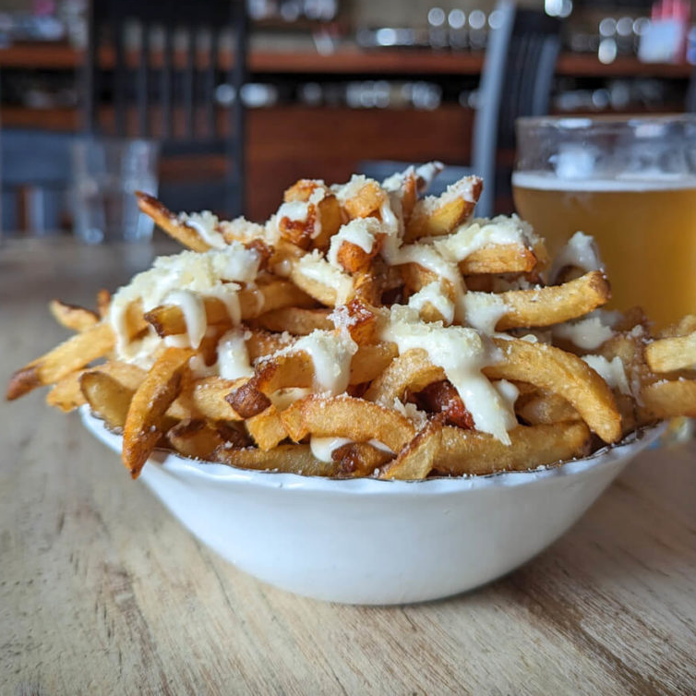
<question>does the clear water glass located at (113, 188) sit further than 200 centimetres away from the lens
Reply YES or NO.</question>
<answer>NO</answer>
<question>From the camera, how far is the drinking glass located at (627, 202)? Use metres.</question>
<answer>About 0.575 metres</answer>
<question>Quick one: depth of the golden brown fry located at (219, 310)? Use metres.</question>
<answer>About 0.414 metres</answer>
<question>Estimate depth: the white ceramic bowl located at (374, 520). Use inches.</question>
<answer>About 15.5 inches</answer>
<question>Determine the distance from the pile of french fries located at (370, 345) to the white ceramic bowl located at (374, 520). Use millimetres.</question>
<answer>About 54 millimetres</answer>
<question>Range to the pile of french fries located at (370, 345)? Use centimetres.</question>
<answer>About 40.7 centimetres</answer>
